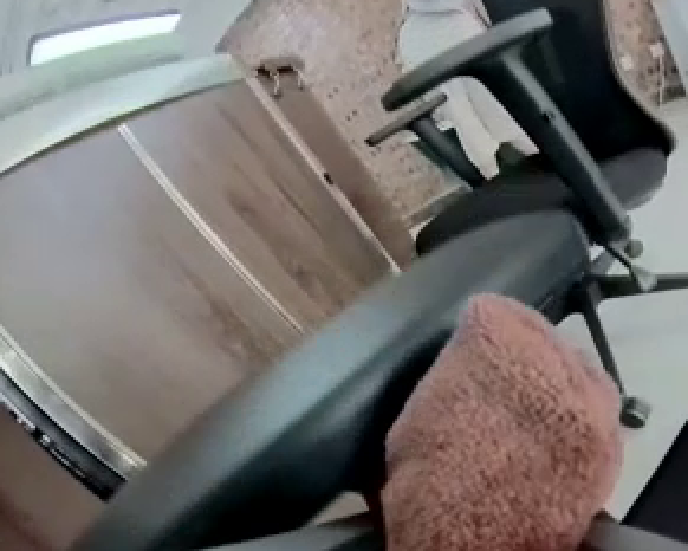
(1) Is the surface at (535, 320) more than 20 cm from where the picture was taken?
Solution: no
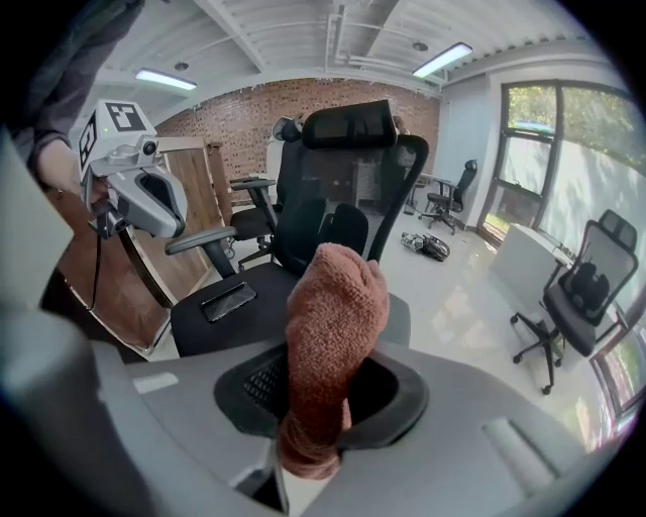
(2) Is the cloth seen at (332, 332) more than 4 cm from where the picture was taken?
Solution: yes
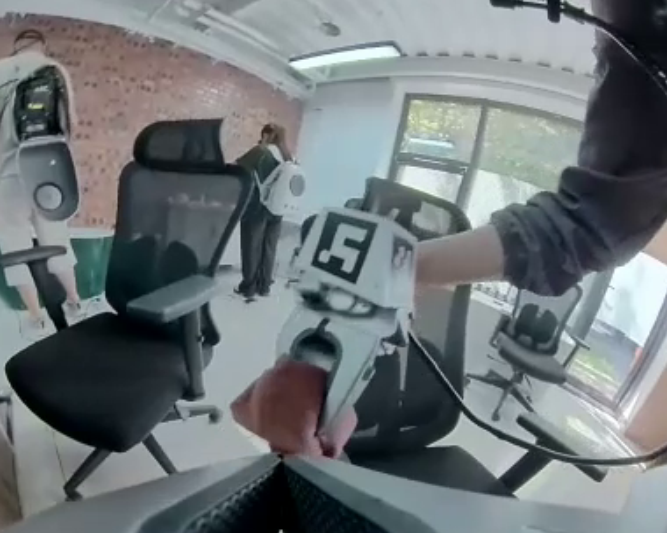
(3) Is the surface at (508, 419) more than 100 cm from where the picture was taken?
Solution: yes
